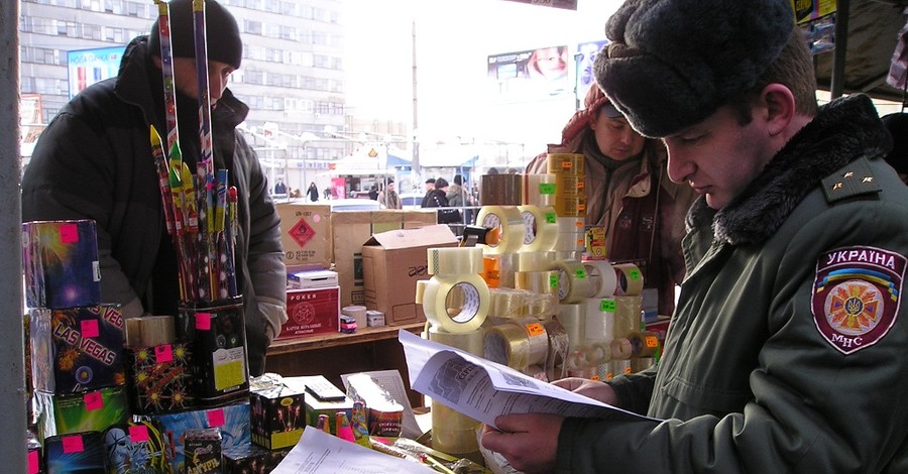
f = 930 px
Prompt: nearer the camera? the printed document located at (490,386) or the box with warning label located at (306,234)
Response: the printed document

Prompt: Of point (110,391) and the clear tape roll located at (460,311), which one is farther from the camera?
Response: the clear tape roll located at (460,311)

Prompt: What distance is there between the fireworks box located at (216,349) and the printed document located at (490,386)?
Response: 0.39 metres

